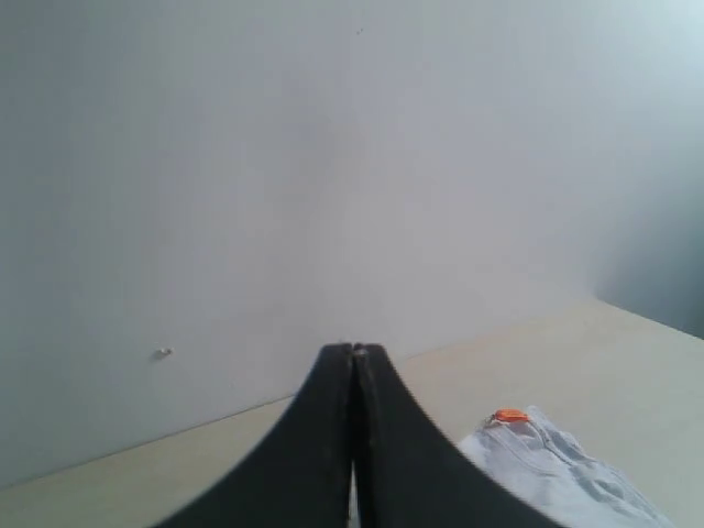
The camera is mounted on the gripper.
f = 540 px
Is it pixel (230,25) or pixel (496,189) that's closer to the camera?

pixel (230,25)

am i right that pixel (25,125) is further from camera than pixel (352,417)

Yep

How far is pixel (454,232) from where the picture was taken? [m] Number only.

0.871

distance camera pixel (241,378)
[m] Number only.

0.771

How far into the scene is pixel (120,317), counting from the camera? [m] Number only.

0.661

